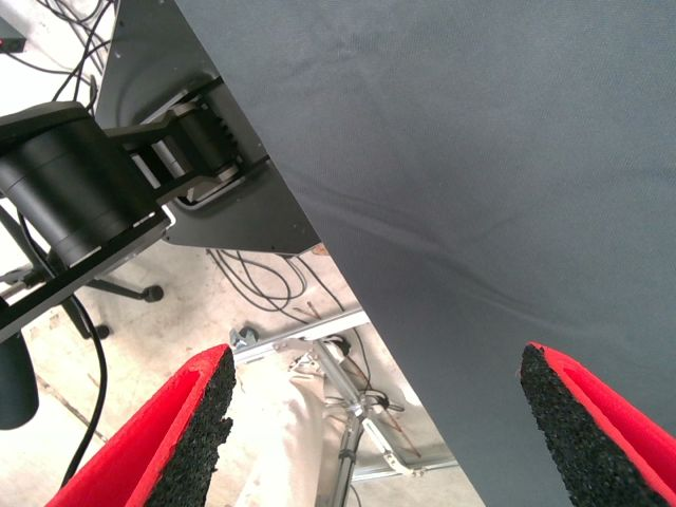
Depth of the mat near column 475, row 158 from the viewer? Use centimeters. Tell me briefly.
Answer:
Close to 20.2 centimeters.
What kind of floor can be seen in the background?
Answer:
A pale, stained, concrete-like floor
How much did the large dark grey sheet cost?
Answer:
Can't tell from the photo
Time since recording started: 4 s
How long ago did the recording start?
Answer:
4 seconds ago
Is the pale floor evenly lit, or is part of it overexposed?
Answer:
Part of the floor is very bright and looks washed out.
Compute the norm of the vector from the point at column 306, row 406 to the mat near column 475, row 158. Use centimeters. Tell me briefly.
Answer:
129.5 centimeters
